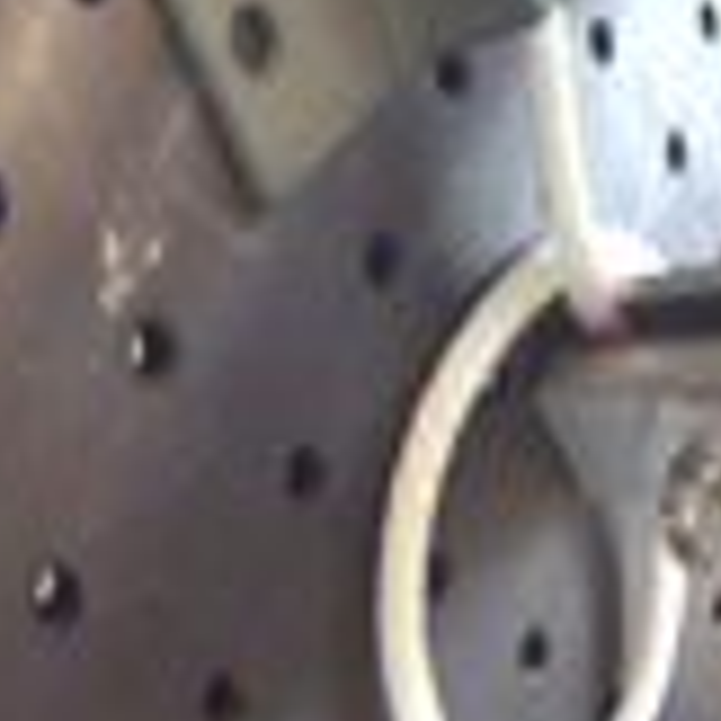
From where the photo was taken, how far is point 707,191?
16.9 centimetres

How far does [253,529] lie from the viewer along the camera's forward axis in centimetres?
11.6

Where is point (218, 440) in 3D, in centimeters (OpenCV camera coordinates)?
(-1.7, 0.7, 11.3)

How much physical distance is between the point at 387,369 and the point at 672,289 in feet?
0.13

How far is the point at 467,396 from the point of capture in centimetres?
12.8

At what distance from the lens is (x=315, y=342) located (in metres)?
0.12

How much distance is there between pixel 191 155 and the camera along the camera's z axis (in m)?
0.11

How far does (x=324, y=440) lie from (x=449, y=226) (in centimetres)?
3.0

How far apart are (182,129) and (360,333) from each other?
0.03m

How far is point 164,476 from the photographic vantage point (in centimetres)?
10.9

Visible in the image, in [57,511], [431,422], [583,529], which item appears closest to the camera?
[57,511]

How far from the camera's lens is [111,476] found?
105mm

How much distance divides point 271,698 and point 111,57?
0.06 metres

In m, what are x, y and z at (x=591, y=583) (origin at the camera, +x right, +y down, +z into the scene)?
(0.039, 0.028, 0.152)

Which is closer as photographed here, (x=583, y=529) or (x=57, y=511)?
(x=57, y=511)

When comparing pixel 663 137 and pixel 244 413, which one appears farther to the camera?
pixel 663 137

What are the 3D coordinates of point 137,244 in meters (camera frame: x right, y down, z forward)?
(-0.026, -0.010, 0.106)

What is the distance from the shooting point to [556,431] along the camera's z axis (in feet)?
0.46

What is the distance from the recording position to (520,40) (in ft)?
0.46

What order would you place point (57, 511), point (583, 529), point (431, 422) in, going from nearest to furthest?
point (57, 511)
point (431, 422)
point (583, 529)

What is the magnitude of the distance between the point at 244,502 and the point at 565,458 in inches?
2.20

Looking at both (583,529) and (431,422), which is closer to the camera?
(431,422)

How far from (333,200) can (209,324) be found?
0.071ft
